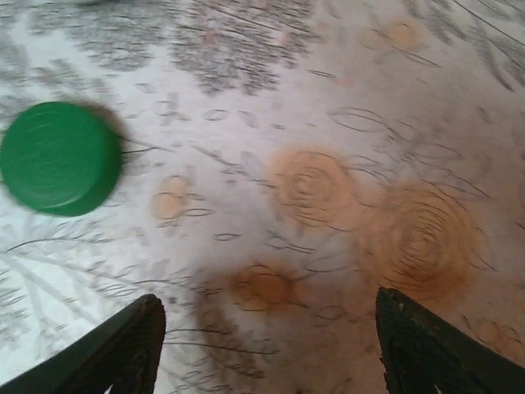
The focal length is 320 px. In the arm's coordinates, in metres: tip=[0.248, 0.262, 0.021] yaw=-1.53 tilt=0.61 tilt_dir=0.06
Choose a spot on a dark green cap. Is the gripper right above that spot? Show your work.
Dark green cap: pixel (59, 157)
Where the gripper would land: (270, 298)
Error right in the picture ≈ -0.071 m
Error up in the picture ≈ 0.049 m
Picture right, in the arm's axes = (cos(yaw), sin(yaw)) = (cos(-1.53), sin(-1.53)) = (0.041, -0.999)
Picture up, in the arm's axes = (-sin(yaw), cos(yaw)) = (0.999, 0.041)
Move = error right × picture right + error up × picture up = -0.071 × (0.041, -0.999) + 0.049 × (0.999, 0.041) = (0.046, 0.073) m
Target = tip + move = (0.248, 0.262) + (0.046, 0.073) = (0.294, 0.335) m
Length of the move = √(0.046² + 0.073²) = 0.086 m
Lined up (within 0.02 m)? 0.086 ≥ 0.02, so no
